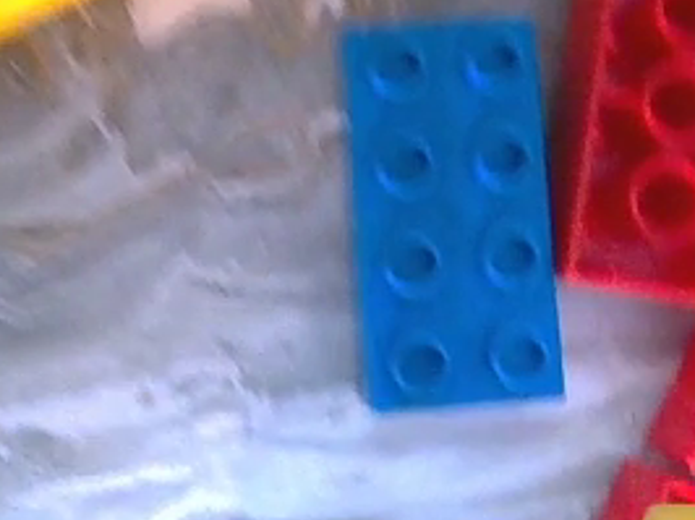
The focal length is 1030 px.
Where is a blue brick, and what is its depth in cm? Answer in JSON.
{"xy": [455, 286], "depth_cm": 16.6}
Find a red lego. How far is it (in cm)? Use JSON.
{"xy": [683, 1], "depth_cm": 17.2}
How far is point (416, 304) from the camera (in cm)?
16.7
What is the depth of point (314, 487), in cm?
18.4
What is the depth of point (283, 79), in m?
0.189
